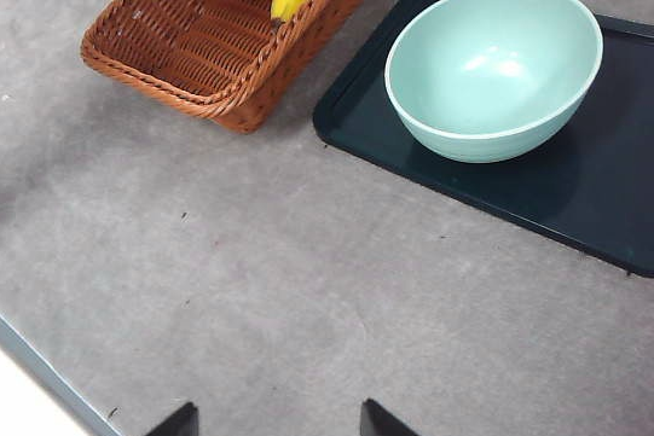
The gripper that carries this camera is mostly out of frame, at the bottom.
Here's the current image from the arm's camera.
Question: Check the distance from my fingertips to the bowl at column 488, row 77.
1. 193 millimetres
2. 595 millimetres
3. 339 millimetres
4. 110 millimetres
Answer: 3

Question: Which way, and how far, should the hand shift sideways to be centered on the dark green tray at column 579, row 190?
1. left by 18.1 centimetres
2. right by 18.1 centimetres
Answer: 2

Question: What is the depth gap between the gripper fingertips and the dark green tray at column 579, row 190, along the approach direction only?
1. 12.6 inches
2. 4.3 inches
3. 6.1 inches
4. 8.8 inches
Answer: 4

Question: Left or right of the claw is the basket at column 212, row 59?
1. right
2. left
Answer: 2

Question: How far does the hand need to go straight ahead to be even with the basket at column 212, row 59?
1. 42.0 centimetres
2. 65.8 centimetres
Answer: 1

